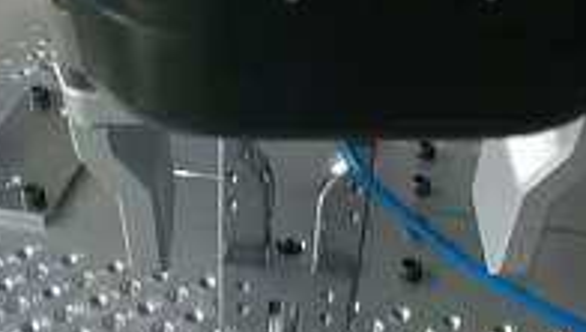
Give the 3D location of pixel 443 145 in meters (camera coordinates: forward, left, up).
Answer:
(0.458, -0.075, 0.010)

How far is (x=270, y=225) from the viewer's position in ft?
0.658

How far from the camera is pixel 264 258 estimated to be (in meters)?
0.202

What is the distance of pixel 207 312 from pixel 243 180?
0.574 feet

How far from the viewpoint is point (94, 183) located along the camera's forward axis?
16.59 inches

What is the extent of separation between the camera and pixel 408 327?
0.355m

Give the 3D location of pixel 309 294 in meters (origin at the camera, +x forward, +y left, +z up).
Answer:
(0.205, -0.004, -0.029)

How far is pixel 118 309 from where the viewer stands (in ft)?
1.169

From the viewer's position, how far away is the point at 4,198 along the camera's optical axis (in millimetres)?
402

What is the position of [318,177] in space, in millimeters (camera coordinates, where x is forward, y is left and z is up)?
(432, -12, -6)

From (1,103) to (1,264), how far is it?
0.126 m

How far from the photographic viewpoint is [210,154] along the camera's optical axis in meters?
0.443

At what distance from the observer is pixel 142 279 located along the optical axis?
37.0 cm

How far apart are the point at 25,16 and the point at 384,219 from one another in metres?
0.274

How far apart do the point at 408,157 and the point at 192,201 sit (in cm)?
11.0

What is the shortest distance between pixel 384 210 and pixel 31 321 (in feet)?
0.532

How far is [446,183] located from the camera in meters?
0.432
